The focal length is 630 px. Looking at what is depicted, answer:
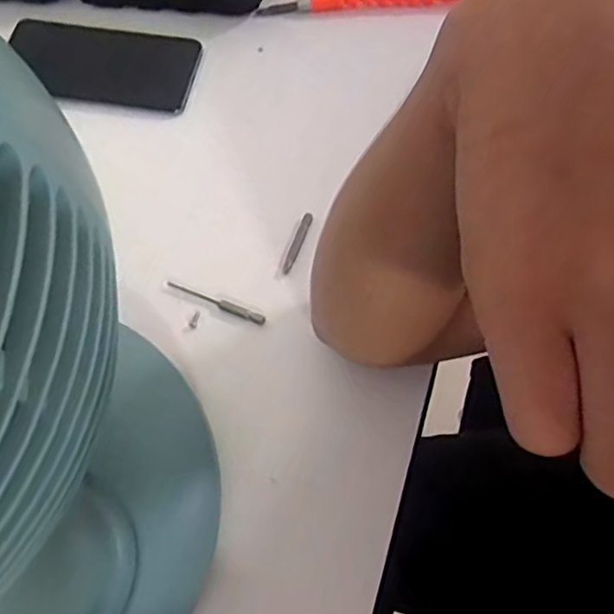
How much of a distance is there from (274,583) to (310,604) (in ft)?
0.08

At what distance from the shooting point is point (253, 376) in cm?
42.0

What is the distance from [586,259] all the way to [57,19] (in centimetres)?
53.0

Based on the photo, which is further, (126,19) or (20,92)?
(126,19)

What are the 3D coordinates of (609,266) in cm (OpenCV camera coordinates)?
(6.1, -0.8, 12.7)

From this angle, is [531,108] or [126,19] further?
[126,19]

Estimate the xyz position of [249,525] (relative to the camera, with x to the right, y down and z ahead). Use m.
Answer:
(-0.036, 0.136, 0.395)

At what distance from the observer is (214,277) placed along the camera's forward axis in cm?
44.6

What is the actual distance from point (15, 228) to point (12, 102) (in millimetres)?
61

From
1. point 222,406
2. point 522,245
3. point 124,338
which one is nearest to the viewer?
point 522,245

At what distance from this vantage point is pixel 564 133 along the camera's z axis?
13.5 cm

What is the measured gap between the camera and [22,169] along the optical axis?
16.6 centimetres

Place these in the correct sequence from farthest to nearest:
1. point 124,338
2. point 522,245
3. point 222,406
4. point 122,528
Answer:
point 222,406 > point 124,338 > point 122,528 > point 522,245

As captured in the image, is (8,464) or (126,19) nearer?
(8,464)

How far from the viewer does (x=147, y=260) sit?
44.8cm

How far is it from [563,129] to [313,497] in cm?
31.8

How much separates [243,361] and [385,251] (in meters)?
0.20

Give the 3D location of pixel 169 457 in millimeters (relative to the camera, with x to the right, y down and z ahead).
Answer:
(-76, 83, 349)

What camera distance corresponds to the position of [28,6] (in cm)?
53.5

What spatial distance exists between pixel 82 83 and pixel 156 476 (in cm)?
45.5

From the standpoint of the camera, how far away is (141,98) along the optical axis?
25.75 inches

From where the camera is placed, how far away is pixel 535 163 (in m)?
0.14

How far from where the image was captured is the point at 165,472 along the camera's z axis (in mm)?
346
